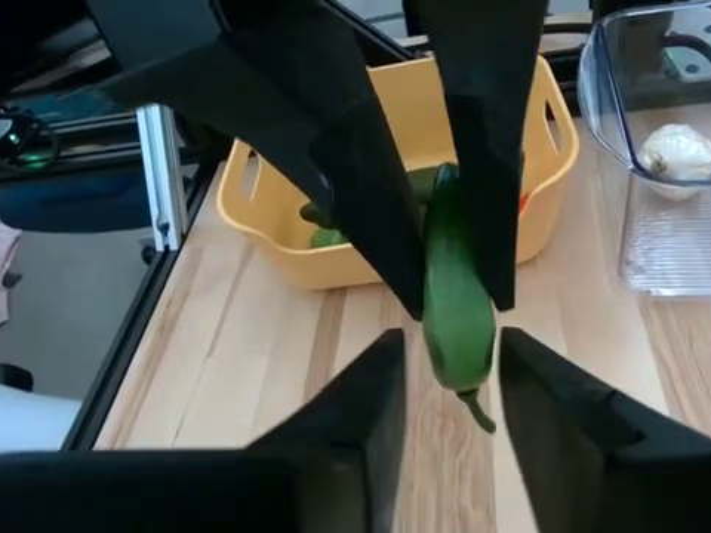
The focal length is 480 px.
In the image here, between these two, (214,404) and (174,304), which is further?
(174,304)

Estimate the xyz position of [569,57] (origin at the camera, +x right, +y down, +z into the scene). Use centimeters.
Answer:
(18.4, -18.0, 39.5)

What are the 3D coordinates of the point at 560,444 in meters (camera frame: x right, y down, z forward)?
(0.031, 0.027, 0.069)

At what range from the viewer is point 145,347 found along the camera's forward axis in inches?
13.37

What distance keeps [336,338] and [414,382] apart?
0.059 m

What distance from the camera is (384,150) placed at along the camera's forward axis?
0.106 m

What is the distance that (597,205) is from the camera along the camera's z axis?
0.312 meters

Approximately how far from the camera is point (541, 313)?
273mm

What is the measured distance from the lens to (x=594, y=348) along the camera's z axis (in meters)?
0.250

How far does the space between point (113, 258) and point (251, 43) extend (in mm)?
1974

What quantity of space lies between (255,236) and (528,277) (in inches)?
6.48

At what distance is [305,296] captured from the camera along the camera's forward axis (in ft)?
1.081

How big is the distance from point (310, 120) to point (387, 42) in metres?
0.311

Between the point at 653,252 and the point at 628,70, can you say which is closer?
the point at 653,252

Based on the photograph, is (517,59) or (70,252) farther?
(70,252)

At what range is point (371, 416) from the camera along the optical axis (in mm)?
66

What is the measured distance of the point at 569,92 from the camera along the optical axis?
0.371 meters
